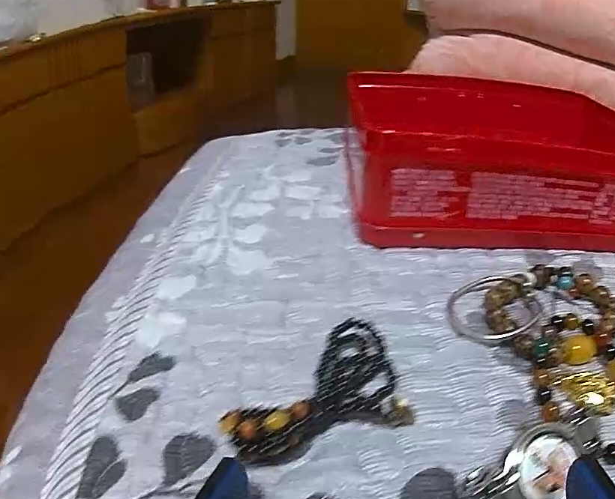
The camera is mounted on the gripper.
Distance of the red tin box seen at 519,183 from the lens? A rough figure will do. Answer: Around 234 mm.
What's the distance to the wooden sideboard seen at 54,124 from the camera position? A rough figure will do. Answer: It's roughly 1364 mm from the lens.
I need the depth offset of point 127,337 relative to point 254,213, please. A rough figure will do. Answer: I'd say -102 mm.
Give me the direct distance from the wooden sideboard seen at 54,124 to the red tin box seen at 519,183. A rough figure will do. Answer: I'd say 1557 mm.
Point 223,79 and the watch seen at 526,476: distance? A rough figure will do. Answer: About 2437 mm.
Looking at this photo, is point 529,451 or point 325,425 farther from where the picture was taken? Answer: My answer is point 325,425.
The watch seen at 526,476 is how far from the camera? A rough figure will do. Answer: 110 mm from the camera.
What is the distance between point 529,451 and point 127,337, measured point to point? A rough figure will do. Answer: Roughly 176 mm in a straight line.
